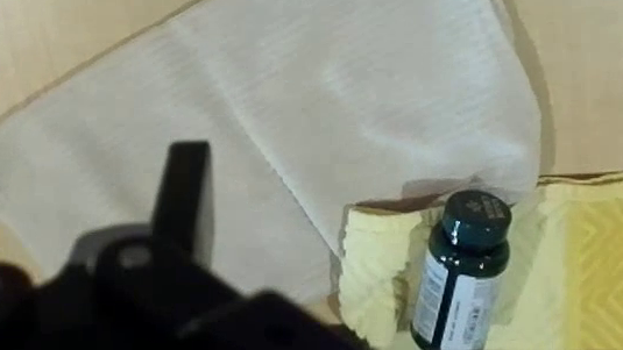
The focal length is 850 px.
(1) Let me know whether the cap at (x=476, y=213) exceeds 2 centimetres in width.
Solution: Yes
(2) Could you work out the distance between the beige cloth at (x=342, y=73) and the yellow towel at (x=601, y=291) in cm? Tell me briefly.
Solution: Around 24.0 centimetres.
(3) So how far away from us is the cap at (x=476, y=213) in this picture in cm? Answer in a sentence.
Solution: It's roughly 53.1 centimetres from the lens.
(4) Find the distance between the cap at (x=476, y=213) and the bottle at (x=466, y=259). Answer in cm. Answer in a sentence.
Solution: They're about 3.0 centimetres apart.
(5) Camera-to-bottle at (x=466, y=259) range in cm? Answer in a sentence.
Solution: That's 53.1 centimetres.
